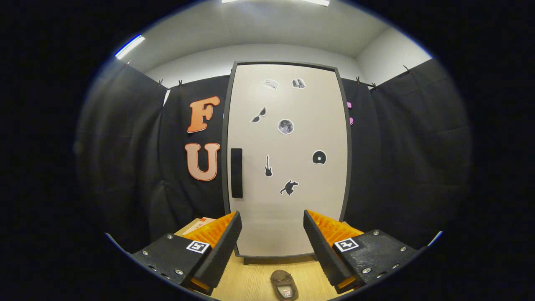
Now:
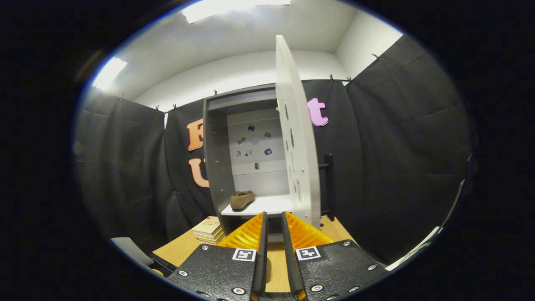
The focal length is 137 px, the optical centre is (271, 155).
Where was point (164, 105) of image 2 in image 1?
[169, 81]
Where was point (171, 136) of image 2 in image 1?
[169, 115]
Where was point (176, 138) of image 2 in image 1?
[175, 117]
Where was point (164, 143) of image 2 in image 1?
[159, 121]
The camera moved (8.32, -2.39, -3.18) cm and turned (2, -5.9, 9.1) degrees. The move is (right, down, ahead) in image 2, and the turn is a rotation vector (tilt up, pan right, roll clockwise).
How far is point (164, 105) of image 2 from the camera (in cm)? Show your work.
Same point in image 1: (169, 81)
Lens distortion: too large to triangulate
Depth by eye ≈ 129.1 cm
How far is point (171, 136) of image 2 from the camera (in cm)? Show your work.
Same point in image 1: (169, 115)
Lens distortion: too large to triangulate
Depth by eye ≈ 101.2 cm
